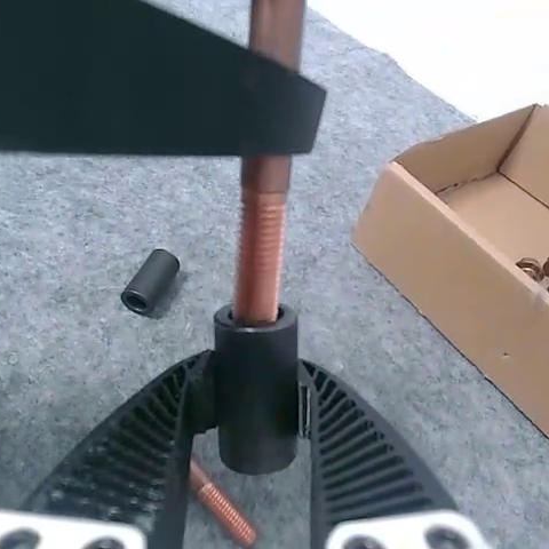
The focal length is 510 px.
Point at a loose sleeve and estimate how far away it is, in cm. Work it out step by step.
Position in the image: (151, 283)
Edge pixels: (130, 311), (173, 254)
Span in the image = √((173 - 130)² + (311 - 254)²) = 71 px
True span ≈ 3.8 cm
Distance from the camera = focal length × true span / span in the image = 510 × 3.8 / 71 = 27.3 cm
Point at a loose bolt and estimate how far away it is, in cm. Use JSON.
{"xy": [221, 501], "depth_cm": 21.6}
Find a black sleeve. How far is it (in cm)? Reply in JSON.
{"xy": [254, 429], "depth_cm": 12.2}
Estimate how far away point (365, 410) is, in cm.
10.6
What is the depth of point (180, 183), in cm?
34.1
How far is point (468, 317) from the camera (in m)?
0.290
